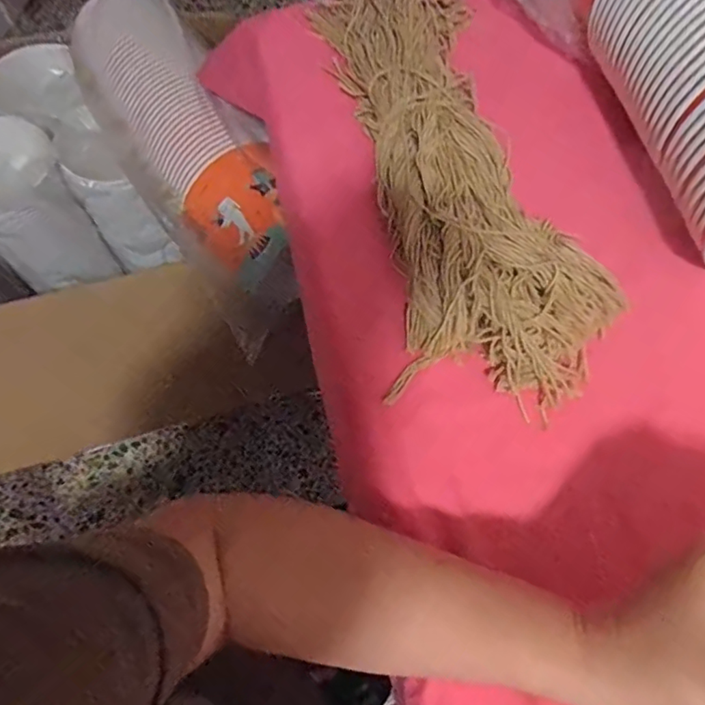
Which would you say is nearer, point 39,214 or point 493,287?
point 493,287

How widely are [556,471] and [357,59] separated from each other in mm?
358

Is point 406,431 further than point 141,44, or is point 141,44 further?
point 141,44

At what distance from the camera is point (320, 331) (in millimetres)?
413

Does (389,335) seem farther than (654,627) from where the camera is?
Yes

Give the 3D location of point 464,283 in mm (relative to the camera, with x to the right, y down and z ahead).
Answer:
(71, -44, 344)

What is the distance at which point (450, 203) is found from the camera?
379 mm

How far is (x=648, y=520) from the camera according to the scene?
13.12 inches

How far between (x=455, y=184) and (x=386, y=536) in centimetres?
24.4

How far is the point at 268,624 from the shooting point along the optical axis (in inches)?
11.12

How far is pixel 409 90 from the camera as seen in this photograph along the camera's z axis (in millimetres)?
412

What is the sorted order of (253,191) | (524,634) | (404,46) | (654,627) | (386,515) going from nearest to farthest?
(654,627)
(524,634)
(386,515)
(404,46)
(253,191)

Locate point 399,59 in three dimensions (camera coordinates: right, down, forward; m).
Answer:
(0.037, -0.228, 0.421)

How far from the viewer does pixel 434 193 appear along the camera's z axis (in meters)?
0.38

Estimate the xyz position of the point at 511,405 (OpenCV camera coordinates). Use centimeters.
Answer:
(10.3, 3.4, 35.2)

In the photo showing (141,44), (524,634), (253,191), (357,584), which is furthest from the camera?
(141,44)

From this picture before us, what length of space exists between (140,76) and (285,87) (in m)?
0.44

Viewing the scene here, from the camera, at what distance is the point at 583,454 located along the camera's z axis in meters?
0.35

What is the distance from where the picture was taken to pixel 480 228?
1.205 ft

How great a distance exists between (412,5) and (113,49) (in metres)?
0.48

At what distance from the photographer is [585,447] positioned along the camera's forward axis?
1.141ft

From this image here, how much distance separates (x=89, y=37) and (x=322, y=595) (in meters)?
0.74

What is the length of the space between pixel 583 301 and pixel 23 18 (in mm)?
2083
